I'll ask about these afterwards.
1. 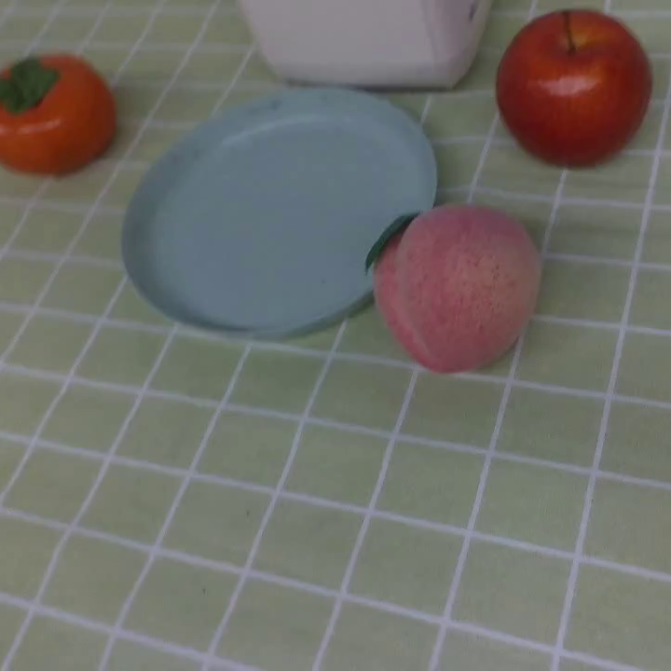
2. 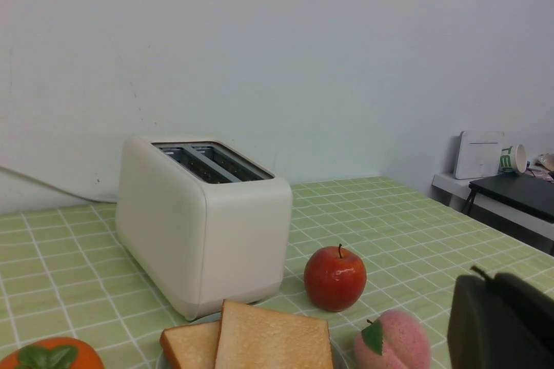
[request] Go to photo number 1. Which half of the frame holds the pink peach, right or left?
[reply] Right
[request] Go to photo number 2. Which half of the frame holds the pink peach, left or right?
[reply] Right
